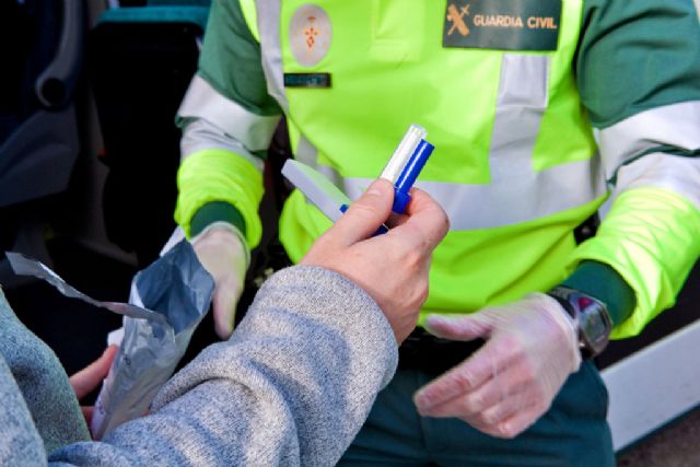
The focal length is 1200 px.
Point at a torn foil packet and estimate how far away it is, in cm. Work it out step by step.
Position in the image: (144, 328)
Edge pixels: (101, 438), (182, 241)
Apparent size = sqrt((182 - 101)**2 + (438 - 241)**2) = 213 px
Real size ~ 20.4 cm
Distance from the camera = focal length * real size / apparent size = 1200 * 20.4 / 213 = 114.9 cm
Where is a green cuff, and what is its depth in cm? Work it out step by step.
Position in the image: (604, 289)
Edge pixels: (576, 268), (632, 311)
Apparent size = sqrt((632 - 576)**2 + (311 - 268)**2) = 71 px
Real size ~ 7.1 cm
Distance from the camera = focal length * real size / apparent size = 1200 * 7.1 / 71 = 120.0 cm
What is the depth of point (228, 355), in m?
0.938
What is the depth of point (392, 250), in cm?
103.0
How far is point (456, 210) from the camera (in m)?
1.341
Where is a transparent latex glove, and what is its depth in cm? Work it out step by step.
Position in the image: (503, 365)
Edge pixels: (427, 416), (569, 317)
Apparent size = sqrt((569 - 427)**2 + (416 - 317)**2) = 173 px
Real size ~ 16.6 cm
Distance from the camera = focal length * real size / apparent size = 1200 * 16.6 / 173 = 115.1 cm
